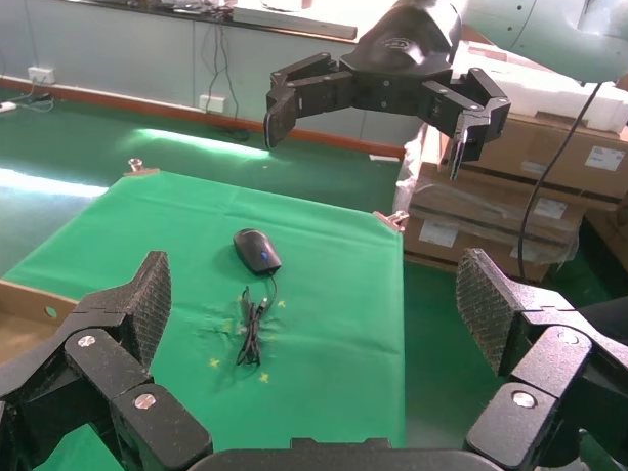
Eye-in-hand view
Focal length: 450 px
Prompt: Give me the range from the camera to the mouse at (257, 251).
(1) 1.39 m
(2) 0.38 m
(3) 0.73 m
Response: 3

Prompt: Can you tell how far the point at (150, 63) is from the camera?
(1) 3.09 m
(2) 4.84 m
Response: 1

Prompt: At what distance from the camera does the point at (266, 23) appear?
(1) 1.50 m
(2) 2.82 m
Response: 2

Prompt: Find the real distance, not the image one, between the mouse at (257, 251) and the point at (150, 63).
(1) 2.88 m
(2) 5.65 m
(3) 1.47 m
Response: 1

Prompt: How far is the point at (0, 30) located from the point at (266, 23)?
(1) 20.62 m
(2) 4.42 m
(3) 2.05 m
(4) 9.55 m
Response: 3

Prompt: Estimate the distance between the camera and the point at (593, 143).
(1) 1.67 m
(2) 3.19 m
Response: 1

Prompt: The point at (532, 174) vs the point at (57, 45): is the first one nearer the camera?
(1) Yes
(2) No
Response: 1

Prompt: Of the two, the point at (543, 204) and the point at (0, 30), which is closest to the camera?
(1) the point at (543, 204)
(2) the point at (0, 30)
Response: 1

